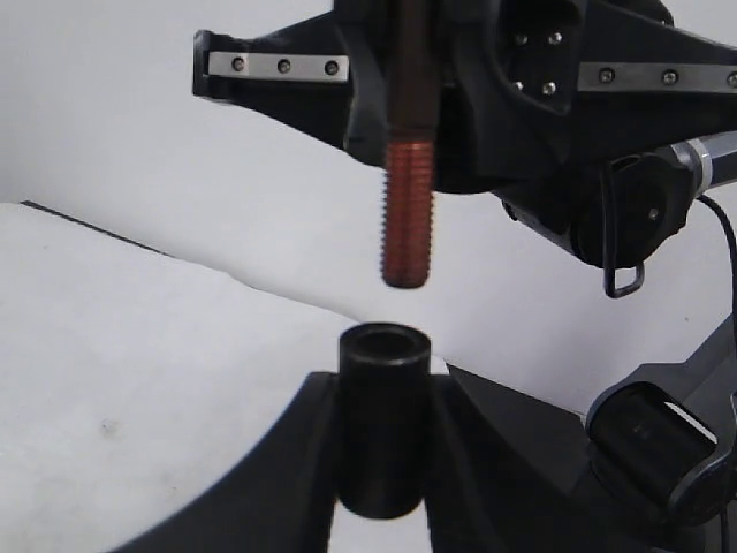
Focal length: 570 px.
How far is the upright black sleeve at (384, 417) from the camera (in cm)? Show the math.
Physical size ~ 3.5 cm
Opposite edges: (384, 323), (384, 519)
Size in pixels = 519 - 323 = 196 px
Depth = focal length * physical size / size in pixels = 570 * 3.5 / 196 = 10.2 cm
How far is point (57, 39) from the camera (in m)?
0.66
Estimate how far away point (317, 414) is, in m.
0.10
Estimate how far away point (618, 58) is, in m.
0.15
